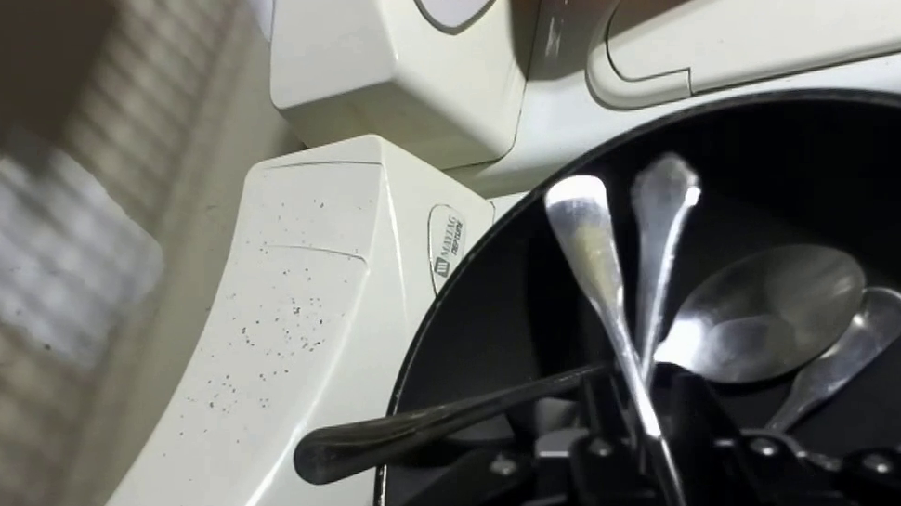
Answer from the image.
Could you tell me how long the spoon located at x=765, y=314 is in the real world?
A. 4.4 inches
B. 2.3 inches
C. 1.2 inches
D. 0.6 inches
B. 2.3 inches
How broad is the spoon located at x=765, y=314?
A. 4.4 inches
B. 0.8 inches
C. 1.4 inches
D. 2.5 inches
C. 1.4 inches
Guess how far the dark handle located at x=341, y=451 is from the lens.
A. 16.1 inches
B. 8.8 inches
B. 8.8 inches
